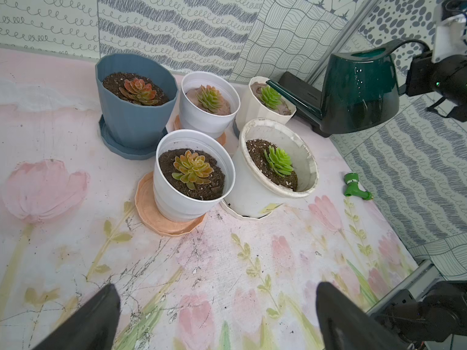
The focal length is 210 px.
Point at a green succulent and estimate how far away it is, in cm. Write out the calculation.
Pixel: (277, 156)
Opposite edges: (268, 150), (291, 172)
Size in the image = √((291 - 268)² + (172 - 150)²) = 32 px
Real size ≈ 6.0 cm
Distance from the camera = focal length · real size / size in the image = 210 · 6.0 / 32 = 39.4 cm
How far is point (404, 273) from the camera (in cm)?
56.1
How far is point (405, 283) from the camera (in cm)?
53.8
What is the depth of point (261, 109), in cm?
47.7
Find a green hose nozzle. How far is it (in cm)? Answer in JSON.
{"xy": [350, 178], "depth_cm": 65.5}
